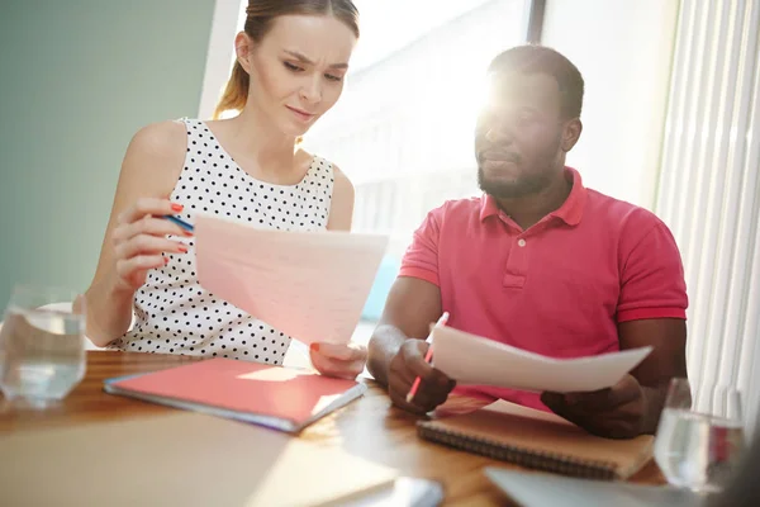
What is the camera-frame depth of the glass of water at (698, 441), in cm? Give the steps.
Opposite edges: (687, 379), (687, 489)
Physical size parallel to the image plane ≈ 10.9 cm
Apparent size = 489 − 379 = 110 px
Focal length ≈ 580 px
Distance from the camera = focal length × physical size ÷ apparent size = 580 × 10.9 ÷ 110 = 57.5 cm
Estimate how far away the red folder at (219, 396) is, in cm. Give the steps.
Opposite edges: (104, 387), (364, 390)
Physical size parallel to the image plane ≈ 33.0 cm
Apparent size = √((364 − 104)² + (390 − 387)²) = 260 px
Distance from the camera = focal length × physical size ÷ apparent size = 580 × 33.0 ÷ 260 = 73.6 cm
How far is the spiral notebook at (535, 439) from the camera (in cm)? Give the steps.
Opposite edges: (435, 415), (645, 464)
Physical size parallel to the image plane ≈ 24.9 cm
Apparent size = √((645 − 435)² + (464 − 415)²) = 216 px
Distance from the camera = focal length × physical size ÷ apparent size = 580 × 24.9 ÷ 216 = 66.9 cm
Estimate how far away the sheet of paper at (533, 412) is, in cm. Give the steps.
Opposite edges: (482, 408), (573, 424)
Physical size parallel to the image plane ≈ 13.7 cm
Apparent size = √((573 − 482)² + (424 − 408)²) = 92 px
Distance from the camera = focal length × physical size ÷ apparent size = 580 × 13.7 ÷ 92 = 86.4 cm
